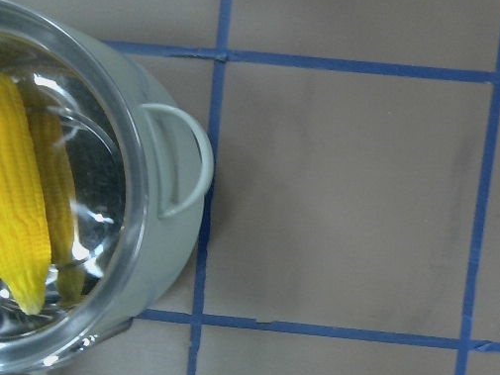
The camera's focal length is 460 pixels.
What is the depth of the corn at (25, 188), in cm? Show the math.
Real span ≈ 14.6 cm
Edge pixels: (25, 116), (25, 312)
Apparent span = 312 - 116 = 196 px
Depth = focal length · real span / apparent span = 460 · 14.6 / 196 = 34.3 cm
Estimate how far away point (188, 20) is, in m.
0.397
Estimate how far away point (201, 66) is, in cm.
40.1
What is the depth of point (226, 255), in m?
0.416
